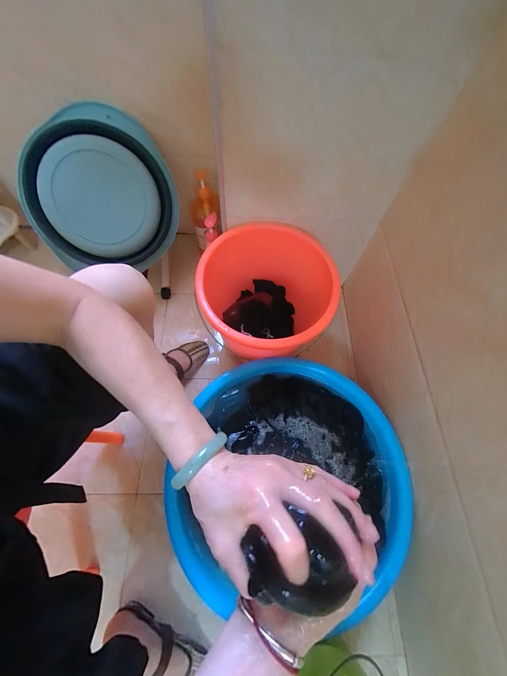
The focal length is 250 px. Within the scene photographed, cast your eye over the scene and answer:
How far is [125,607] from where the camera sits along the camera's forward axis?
0.54m

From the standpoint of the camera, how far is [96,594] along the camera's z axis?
42.5 cm

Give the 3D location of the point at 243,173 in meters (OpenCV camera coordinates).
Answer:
(-0.022, -0.360, 0.559)

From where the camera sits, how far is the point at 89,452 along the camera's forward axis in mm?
671

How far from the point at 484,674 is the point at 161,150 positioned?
3.967 feet

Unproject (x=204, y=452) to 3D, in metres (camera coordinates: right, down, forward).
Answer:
(-0.046, 0.107, 0.239)

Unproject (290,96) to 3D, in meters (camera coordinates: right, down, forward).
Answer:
(0.060, -0.395, 0.418)

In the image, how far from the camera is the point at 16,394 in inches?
12.38

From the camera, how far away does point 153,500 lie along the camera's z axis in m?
0.64

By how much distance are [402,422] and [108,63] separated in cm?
102.0

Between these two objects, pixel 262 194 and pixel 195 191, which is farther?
pixel 195 191

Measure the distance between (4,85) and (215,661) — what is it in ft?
3.69

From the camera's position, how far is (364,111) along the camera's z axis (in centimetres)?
47.5

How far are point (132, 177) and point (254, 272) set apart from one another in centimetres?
38.9

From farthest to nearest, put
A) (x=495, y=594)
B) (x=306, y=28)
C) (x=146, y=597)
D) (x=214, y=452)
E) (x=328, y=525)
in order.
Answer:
1. (x=146, y=597)
2. (x=495, y=594)
3. (x=306, y=28)
4. (x=214, y=452)
5. (x=328, y=525)

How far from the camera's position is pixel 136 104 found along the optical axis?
617 millimetres

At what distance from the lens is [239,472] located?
8.49 inches

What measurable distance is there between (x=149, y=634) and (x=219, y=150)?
95.2 cm

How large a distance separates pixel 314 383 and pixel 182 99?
2.405ft

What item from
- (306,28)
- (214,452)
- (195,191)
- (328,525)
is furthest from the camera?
(195,191)

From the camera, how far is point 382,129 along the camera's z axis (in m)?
0.51

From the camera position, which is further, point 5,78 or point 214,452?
point 5,78

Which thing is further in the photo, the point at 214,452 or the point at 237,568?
the point at 214,452
